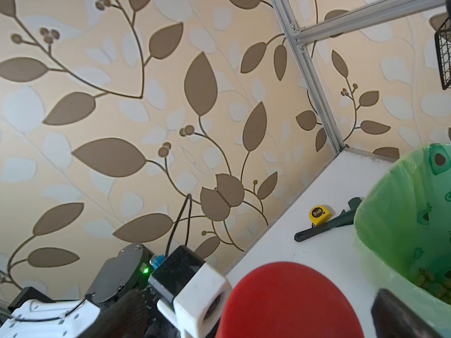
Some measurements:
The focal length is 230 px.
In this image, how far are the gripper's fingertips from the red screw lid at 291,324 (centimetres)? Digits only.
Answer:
2.1
